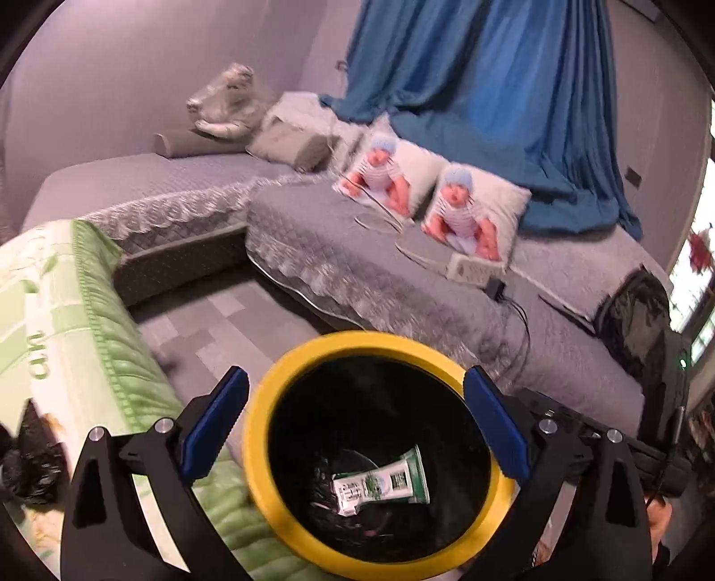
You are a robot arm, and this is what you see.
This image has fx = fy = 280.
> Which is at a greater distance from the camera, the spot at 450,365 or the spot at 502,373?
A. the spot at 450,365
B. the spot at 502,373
B. the spot at 502,373
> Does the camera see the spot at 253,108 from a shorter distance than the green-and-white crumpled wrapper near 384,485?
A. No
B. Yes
A. No
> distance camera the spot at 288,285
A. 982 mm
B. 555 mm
A. 982 mm
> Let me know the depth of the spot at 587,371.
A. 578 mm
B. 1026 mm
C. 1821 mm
A. 578 mm
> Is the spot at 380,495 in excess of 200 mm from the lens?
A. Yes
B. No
A. Yes
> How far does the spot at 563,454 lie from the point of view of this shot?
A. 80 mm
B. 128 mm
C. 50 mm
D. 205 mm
C. 50 mm
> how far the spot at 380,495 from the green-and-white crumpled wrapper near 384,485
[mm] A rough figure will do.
17 mm
